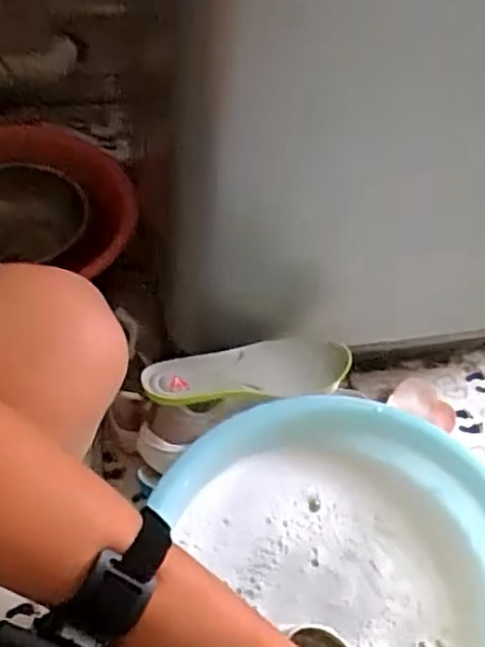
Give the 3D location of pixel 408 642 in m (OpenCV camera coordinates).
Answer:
(0.143, 0.275, 0.570)

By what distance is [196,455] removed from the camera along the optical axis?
61.8cm

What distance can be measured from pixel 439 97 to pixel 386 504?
14.67 inches

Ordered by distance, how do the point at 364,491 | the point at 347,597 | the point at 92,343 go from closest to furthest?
the point at 92,343 → the point at 347,597 → the point at 364,491

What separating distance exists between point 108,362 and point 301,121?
0.32 m

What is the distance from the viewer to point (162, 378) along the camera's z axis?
0.71m

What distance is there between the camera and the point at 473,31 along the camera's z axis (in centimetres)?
54.2

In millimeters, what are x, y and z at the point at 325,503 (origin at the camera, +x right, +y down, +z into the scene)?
(79, 172, 641)

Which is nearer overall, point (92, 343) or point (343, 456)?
point (92, 343)

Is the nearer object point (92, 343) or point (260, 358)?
point (92, 343)

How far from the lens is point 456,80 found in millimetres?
596

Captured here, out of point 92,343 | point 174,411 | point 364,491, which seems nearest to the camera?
point 92,343

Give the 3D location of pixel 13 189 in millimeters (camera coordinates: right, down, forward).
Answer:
(-349, -202, 1061)

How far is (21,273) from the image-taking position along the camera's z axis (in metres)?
0.44

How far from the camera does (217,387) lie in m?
0.72

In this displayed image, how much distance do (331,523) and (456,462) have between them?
0.13 meters

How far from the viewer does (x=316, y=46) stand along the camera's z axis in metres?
0.50

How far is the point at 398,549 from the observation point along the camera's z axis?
24.40 inches

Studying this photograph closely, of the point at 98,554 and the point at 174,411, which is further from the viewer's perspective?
the point at 174,411

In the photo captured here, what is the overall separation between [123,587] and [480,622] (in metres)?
0.37

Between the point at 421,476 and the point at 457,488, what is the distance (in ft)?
0.11

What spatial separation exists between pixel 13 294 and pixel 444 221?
1.768 ft

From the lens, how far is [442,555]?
2.004 ft
